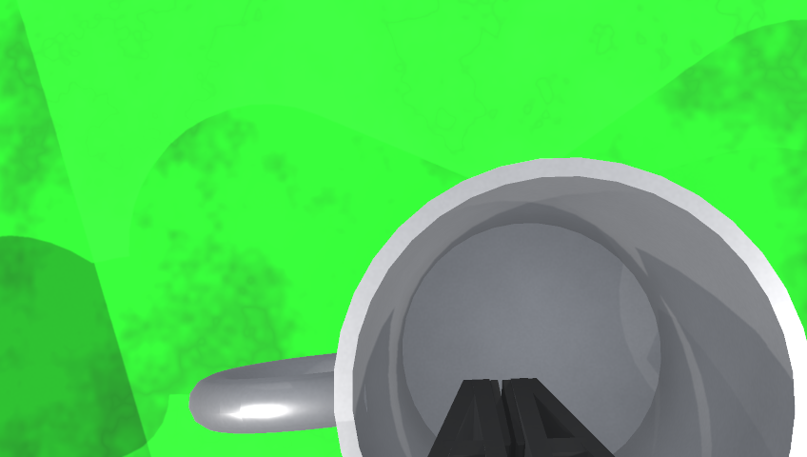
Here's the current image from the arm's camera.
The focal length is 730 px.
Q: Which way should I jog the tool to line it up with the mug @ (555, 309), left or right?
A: right
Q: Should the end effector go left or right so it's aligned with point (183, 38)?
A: left
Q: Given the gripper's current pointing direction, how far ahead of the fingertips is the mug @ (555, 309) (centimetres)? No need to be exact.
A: 6
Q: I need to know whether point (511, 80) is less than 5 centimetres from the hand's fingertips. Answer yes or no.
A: no
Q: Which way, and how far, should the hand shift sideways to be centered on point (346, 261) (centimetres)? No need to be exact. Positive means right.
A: -3
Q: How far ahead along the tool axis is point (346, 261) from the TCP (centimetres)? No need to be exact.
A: 8
